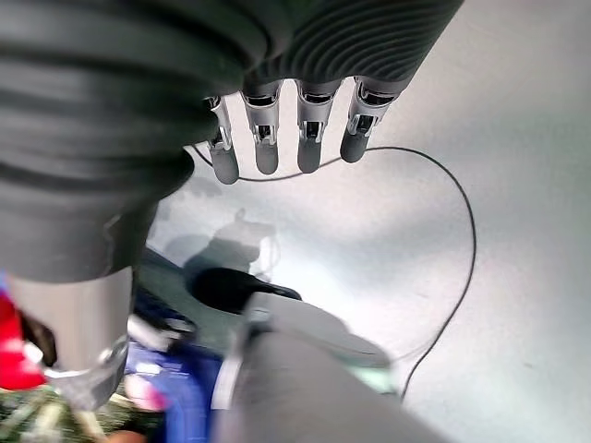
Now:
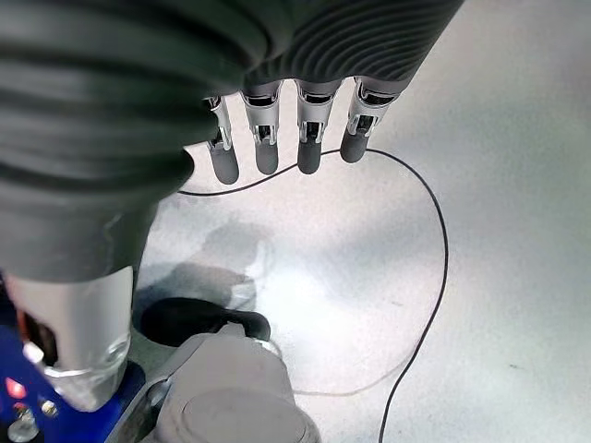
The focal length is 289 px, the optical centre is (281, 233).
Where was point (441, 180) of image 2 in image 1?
[475, 183]
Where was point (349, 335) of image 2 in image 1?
[375, 320]
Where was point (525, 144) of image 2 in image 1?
[560, 155]
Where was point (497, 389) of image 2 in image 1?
[510, 385]
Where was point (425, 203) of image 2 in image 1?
[457, 204]
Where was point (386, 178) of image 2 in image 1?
[422, 177]
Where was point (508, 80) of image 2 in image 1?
[548, 92]
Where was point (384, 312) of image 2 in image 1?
[409, 302]
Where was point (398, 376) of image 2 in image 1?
[417, 362]
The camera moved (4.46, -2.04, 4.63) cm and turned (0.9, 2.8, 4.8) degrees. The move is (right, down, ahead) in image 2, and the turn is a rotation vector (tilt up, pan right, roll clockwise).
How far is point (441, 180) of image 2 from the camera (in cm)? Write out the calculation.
In image 1: (475, 183)
Lens distortion: small
Corrected for the turn = (475, 183) rotated by (-0.9, -2.8, -4.8) degrees = (450, 174)
Parallax in x = 450 − 441 = 9 px, too small to triangulate
Estimated depth ≈ 56.2 cm
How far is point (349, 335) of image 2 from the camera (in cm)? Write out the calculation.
In image 1: (375, 320)
Lens distortion: small
Corrected for the turn = (375, 320) rotated by (-0.9, -2.8, -4.8) degrees = (367, 316)
Parallax in y = 316 − 335 = -19 px
Pixels from centre = 316 − 233 = 83 px
Depth = (focal length × move down − pixels from centre × move ahead) / parallax = (289 × (-2.04) − 83 × 4.63) / (-19) = (-589.56 − 384.29) / (-19) = -973.85 / (-19) = 51.3 cm
